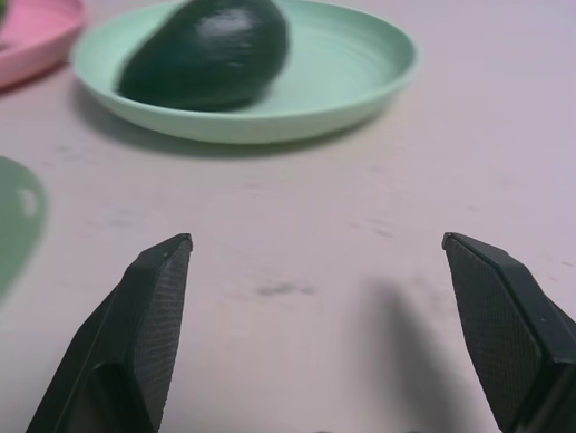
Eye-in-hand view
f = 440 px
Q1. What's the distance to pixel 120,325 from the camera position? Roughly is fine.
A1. 9 centimetres

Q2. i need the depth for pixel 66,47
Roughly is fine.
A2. 27 centimetres

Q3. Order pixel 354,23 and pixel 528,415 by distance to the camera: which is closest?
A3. pixel 528,415

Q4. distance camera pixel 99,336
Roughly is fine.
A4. 8 centimetres

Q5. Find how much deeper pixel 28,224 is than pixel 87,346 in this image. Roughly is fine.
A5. 9 centimetres

